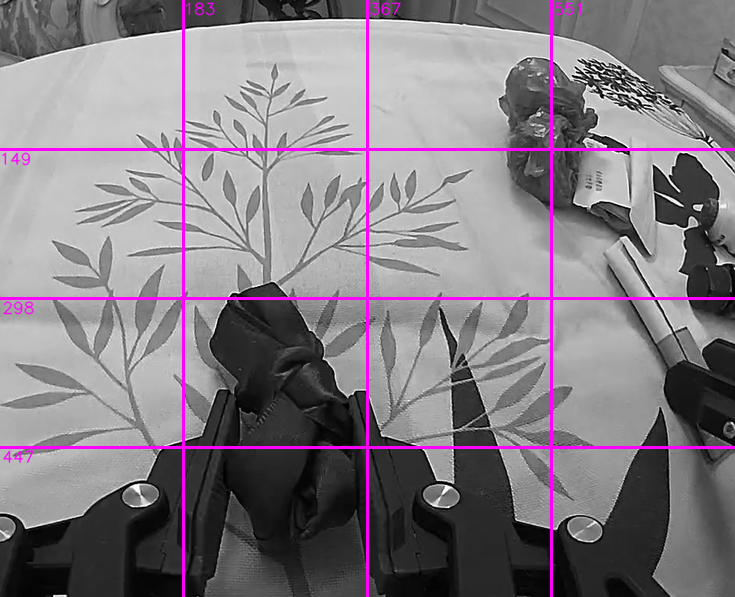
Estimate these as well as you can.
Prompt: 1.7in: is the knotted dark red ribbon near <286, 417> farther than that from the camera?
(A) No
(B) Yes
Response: B

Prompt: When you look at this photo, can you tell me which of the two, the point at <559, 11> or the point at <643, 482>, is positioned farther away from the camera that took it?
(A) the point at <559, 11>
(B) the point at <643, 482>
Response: A

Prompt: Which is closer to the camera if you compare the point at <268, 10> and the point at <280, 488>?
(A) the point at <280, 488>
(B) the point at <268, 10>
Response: A

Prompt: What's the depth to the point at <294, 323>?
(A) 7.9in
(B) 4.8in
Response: B

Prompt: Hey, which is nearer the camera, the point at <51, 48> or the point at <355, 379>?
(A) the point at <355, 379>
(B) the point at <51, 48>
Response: A

